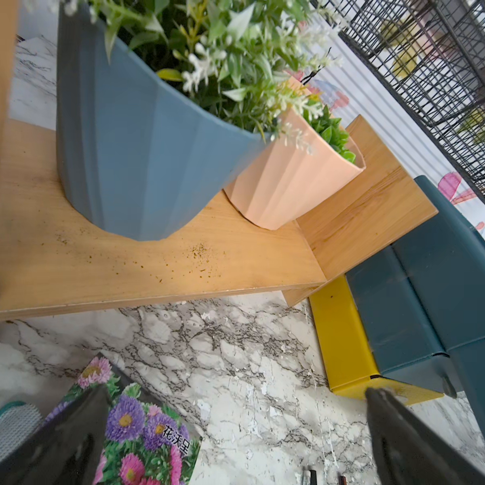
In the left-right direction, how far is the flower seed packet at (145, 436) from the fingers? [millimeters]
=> left by 66 mm
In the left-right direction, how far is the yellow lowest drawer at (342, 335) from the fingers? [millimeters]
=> right by 146 mm
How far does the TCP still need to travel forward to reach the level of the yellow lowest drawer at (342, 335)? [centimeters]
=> 21.6 cm
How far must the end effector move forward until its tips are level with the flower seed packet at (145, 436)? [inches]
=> 2.3 in
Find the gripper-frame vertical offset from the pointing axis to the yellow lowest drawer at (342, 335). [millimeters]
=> down by 178 mm
